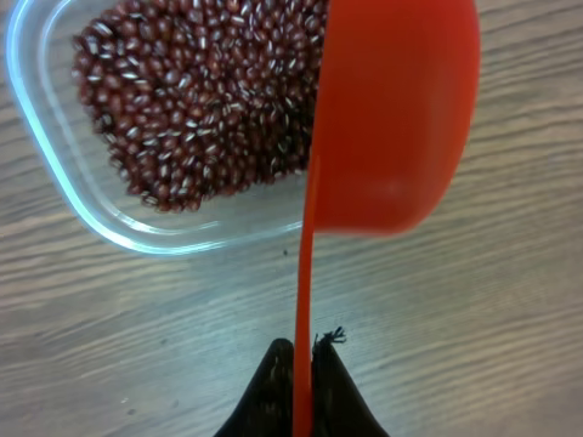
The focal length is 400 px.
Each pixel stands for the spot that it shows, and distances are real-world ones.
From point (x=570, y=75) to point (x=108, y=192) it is 268 mm.
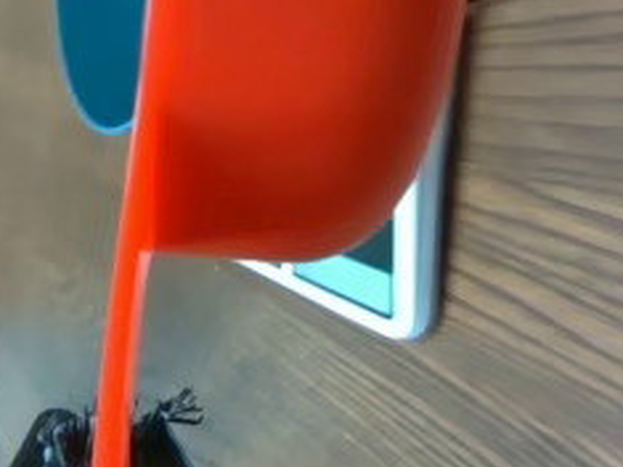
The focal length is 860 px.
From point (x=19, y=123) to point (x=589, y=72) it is 657 mm.
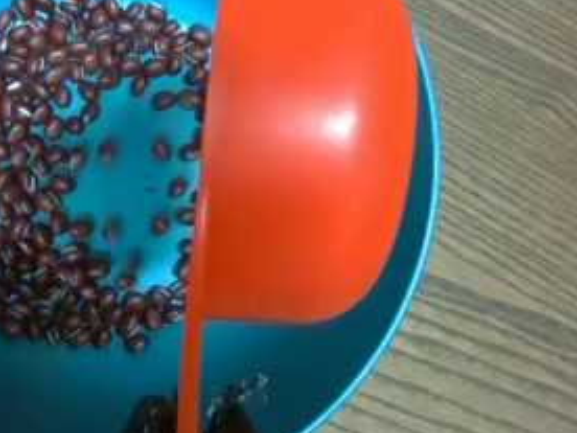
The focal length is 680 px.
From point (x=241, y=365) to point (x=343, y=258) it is 103 mm.
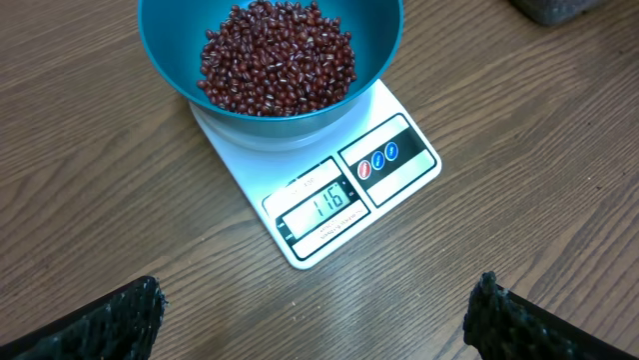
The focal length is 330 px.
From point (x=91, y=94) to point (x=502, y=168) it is 378 mm.
